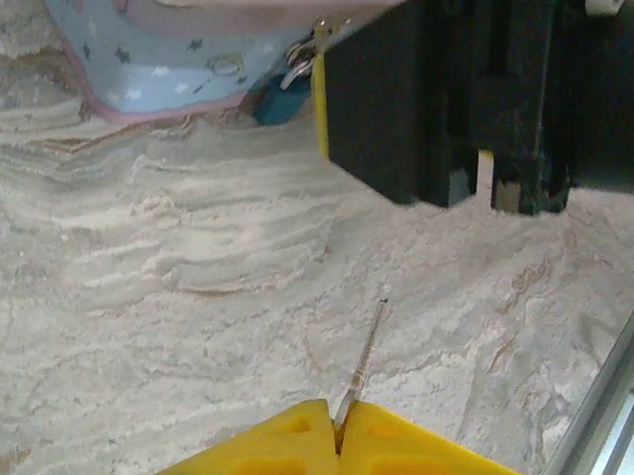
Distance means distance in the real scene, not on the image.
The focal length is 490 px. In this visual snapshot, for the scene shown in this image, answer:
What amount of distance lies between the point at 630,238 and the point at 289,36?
37.1 centimetres

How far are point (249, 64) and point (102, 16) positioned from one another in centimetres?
6.1

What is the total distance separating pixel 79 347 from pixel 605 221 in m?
0.405

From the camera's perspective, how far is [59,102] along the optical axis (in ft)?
0.654

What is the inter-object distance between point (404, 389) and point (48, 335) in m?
0.157

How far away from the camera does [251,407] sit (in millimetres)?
197

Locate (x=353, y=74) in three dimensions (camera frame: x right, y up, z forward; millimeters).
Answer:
(12, 55, 166)

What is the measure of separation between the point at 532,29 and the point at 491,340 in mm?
207

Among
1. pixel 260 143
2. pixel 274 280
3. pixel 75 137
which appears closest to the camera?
pixel 75 137

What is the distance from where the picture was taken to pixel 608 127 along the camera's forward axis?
121 mm

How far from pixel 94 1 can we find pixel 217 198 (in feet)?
0.290

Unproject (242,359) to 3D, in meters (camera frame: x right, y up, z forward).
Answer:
(-0.030, -0.050, 0.202)

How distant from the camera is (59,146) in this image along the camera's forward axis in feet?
0.635

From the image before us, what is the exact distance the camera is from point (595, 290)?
0.361 metres

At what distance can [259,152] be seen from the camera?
0.797ft

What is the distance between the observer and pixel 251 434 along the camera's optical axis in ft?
0.253

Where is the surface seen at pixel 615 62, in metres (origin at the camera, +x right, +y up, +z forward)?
(0.073, 0.043, 0.117)

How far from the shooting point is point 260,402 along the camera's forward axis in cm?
19.9

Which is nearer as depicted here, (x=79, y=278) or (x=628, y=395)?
(x=79, y=278)

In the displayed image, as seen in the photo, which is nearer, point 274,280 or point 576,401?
point 274,280

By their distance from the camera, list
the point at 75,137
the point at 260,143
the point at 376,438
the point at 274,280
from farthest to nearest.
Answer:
1. the point at 260,143
2. the point at 274,280
3. the point at 75,137
4. the point at 376,438

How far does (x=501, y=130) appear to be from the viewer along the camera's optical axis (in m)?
0.127

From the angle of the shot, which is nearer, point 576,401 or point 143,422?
point 143,422
